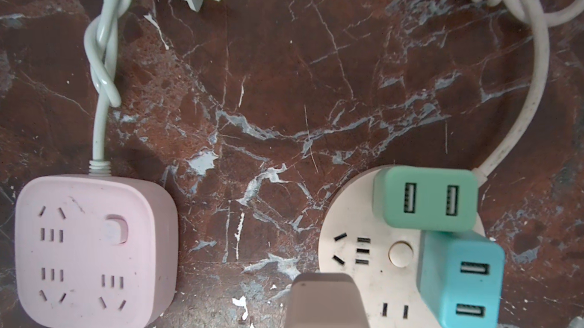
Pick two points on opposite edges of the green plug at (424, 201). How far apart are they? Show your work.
Actual size ~ 2.6 cm
Edges: (423, 229), (427, 167)
Size in pixels = sqrt((427 - 423)**2 + (229 - 167)**2) = 62 px
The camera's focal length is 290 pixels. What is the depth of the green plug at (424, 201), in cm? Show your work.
Depth = focal length * actual size / size in pixels = 290 * 2.6 / 62 = 12.2 cm
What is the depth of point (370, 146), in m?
0.20
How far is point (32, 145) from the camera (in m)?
0.22
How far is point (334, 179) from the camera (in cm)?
20.3
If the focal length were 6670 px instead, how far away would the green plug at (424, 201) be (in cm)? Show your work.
Depth = focal length * actual size / size in pixels = 6670 * 2.6 / 62 = 279.7 cm
